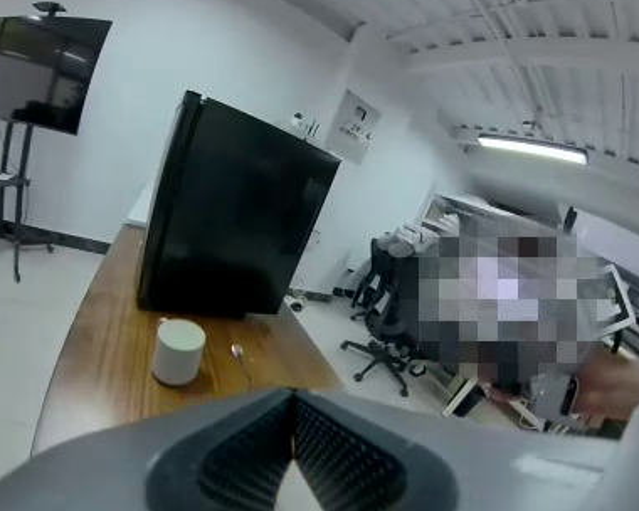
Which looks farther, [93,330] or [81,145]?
[81,145]

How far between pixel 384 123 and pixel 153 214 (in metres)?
2.66

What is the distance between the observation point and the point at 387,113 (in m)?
2.50

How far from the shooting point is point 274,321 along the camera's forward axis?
2.360 feet

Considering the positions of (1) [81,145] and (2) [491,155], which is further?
(2) [491,155]

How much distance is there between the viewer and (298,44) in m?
1.90

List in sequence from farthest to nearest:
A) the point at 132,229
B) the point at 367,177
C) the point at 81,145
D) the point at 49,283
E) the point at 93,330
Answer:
1. the point at 367,177
2. the point at 81,145
3. the point at 49,283
4. the point at 132,229
5. the point at 93,330

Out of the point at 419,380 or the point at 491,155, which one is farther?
the point at 491,155

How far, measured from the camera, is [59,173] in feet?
4.43

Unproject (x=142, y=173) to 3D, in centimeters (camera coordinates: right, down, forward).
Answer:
(-140.3, -68.2, 170.0)

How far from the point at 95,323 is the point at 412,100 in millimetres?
3300

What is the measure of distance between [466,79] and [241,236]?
3100mm

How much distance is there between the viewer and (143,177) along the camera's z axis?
1.71 metres

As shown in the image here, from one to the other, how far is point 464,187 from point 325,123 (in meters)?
2.83

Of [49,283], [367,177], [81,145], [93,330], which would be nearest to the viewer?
[93,330]

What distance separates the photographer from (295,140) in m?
0.53

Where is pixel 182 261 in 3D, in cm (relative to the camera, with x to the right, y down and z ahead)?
(-29.7, 1.1, 50.2)

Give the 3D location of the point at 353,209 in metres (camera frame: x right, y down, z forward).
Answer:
(0.375, -0.499, 2.735)

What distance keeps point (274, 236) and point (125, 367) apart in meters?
0.42

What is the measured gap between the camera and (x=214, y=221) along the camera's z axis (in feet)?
1.66

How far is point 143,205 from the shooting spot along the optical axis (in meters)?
1.11

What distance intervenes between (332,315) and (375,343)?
0.60 m

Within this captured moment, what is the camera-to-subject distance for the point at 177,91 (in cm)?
160.5
